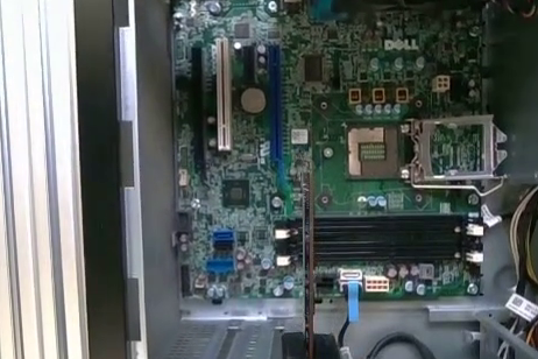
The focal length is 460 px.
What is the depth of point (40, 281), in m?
0.397
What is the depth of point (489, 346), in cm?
35.7
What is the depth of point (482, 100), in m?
0.361
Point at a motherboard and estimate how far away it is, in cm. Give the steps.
Pixel: (361, 110)
Opposite edges: (177, 148), (495, 144)
Size in pixels = √((495 − 177)² + (148 − 144)²) = 318 px
Actual size ≈ 24.5 cm
Distance from the camera = focal length × actual size / size in pixels = 460 × 24.5 / 318 = 35.4 cm
